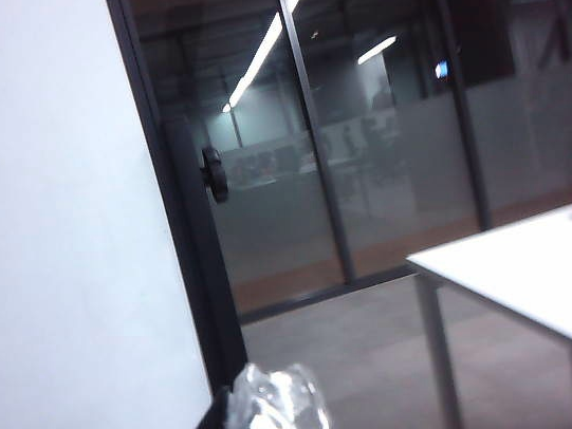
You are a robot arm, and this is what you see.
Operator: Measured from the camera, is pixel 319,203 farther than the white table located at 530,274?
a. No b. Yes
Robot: b
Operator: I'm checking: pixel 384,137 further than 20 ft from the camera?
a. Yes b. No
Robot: b
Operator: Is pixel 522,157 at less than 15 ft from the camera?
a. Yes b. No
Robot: a
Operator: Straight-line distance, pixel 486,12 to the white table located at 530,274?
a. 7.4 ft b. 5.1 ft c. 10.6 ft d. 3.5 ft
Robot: a
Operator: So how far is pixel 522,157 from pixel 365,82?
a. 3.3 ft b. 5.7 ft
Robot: a
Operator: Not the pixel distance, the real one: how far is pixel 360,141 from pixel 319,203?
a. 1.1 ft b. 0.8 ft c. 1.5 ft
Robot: c
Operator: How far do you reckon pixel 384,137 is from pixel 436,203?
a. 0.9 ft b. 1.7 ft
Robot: b
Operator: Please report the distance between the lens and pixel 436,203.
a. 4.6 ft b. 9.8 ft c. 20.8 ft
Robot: b
